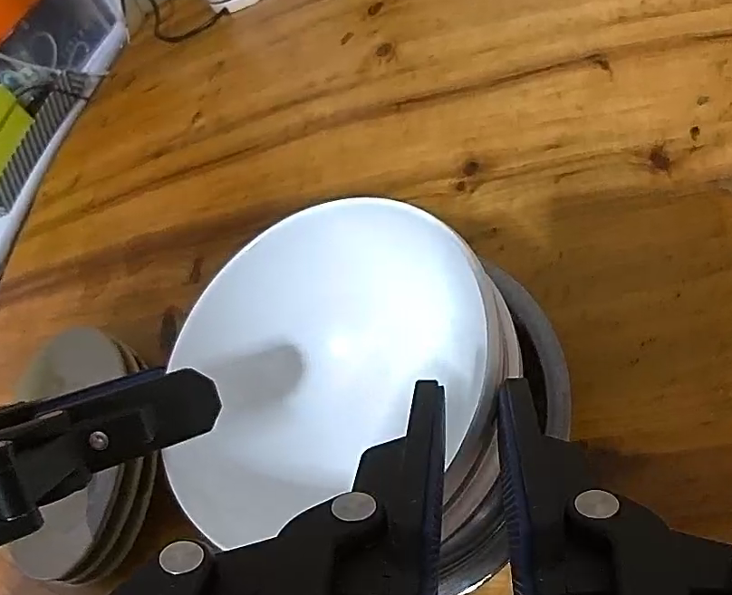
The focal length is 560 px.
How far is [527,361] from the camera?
158 millimetres

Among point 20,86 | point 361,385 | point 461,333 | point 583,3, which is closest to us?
point 461,333

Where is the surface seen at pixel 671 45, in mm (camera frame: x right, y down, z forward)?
(155, -130, 235)

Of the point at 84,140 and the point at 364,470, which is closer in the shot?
the point at 364,470

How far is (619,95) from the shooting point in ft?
0.775

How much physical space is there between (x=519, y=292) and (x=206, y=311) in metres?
0.102

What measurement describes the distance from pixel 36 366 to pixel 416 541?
32.6 centimetres

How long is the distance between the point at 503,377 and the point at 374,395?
2.33 inches

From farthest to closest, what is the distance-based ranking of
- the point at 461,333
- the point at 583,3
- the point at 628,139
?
the point at 583,3 > the point at 628,139 > the point at 461,333

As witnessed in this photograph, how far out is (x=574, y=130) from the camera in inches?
9.43

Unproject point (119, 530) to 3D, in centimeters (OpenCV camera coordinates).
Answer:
(-12.2, 11.1, 23.3)

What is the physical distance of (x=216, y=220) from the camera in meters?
0.340

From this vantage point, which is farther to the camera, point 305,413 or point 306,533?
point 305,413

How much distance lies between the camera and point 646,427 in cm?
16.8

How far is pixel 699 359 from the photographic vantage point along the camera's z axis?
0.549 feet

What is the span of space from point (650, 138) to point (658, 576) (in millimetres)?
211

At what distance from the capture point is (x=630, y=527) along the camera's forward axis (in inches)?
2.72

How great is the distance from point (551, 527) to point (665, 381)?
123 millimetres

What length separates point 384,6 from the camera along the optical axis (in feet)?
1.243

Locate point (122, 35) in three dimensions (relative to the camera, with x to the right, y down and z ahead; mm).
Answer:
(-405, -399, 759)

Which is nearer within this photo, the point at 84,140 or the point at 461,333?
the point at 461,333

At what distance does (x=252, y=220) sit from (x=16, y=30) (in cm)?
64.3

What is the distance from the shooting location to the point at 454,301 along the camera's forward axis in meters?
0.154
